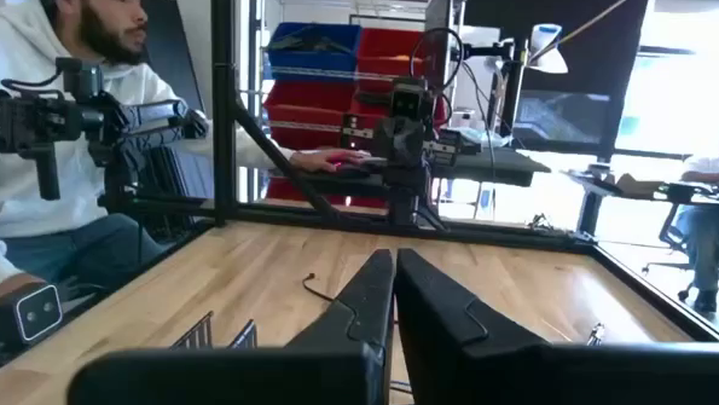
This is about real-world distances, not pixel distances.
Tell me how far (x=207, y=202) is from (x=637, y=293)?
78.1 centimetres

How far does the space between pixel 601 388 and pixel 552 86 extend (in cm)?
351.7

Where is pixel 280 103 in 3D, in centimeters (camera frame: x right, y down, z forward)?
(-48.9, -61.7, 242.6)

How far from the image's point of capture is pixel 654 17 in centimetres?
281.7

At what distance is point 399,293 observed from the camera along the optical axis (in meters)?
0.091

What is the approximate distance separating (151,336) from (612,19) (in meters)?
3.596

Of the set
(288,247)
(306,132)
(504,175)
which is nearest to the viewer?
(288,247)

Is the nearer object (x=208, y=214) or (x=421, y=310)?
(x=421, y=310)

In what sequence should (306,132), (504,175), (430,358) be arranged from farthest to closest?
1. (306,132)
2. (504,175)
3. (430,358)

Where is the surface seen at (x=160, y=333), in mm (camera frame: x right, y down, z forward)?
(-211, 138, 411)

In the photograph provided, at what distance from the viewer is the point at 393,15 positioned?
7.710 feet

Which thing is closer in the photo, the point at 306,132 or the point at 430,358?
the point at 430,358

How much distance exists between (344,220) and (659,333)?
51.1 cm

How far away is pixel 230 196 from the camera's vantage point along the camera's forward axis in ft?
2.562

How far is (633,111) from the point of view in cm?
296.6

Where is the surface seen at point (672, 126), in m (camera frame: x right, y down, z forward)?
(2.362, -0.575, 2.899)

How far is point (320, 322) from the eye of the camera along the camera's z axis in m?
0.063

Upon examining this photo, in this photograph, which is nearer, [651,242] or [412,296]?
[412,296]

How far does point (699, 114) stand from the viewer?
2816 mm

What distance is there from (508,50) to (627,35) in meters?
2.230

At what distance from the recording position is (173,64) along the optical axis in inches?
109.00

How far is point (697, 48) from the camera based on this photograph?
275.2 cm

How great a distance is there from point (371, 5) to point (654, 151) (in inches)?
95.69
